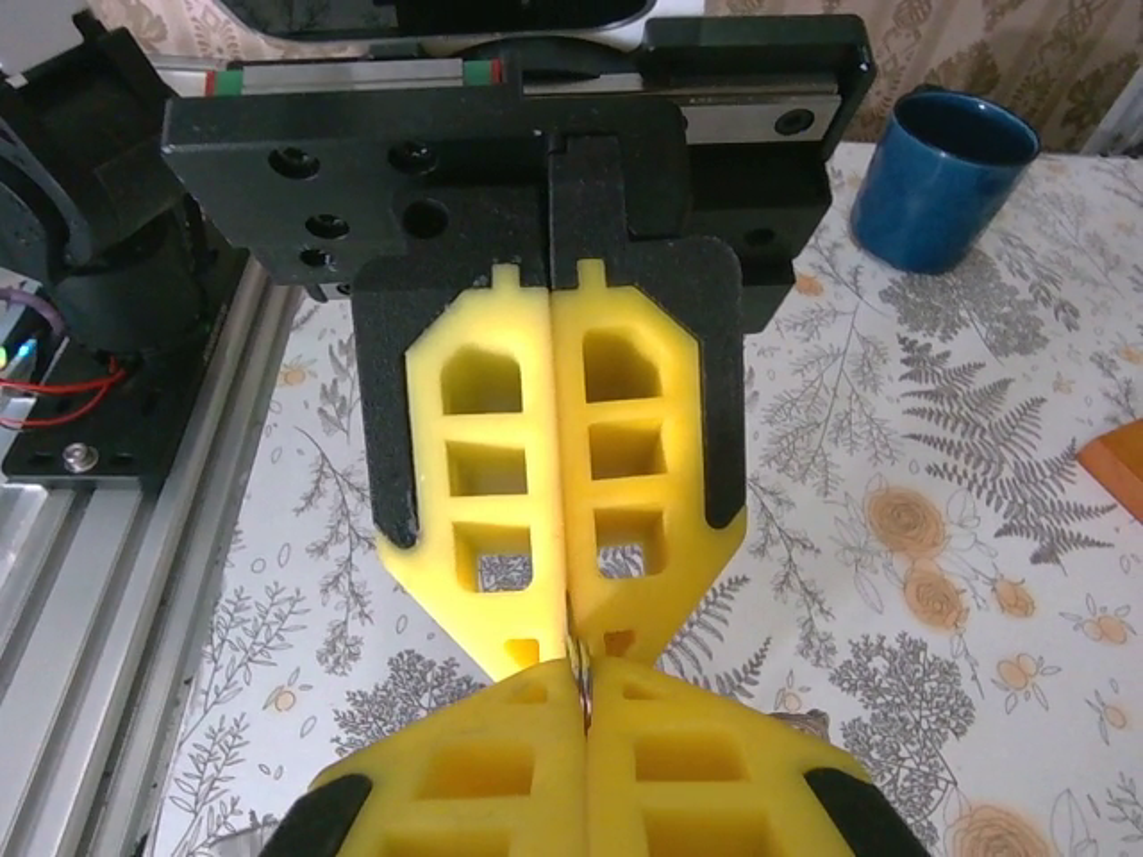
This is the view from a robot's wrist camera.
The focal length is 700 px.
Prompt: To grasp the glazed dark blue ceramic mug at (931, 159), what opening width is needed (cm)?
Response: 8.3 centimeters

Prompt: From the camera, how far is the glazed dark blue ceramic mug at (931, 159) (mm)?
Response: 405 millimeters

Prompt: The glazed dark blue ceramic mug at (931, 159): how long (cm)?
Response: 11.7 centimeters

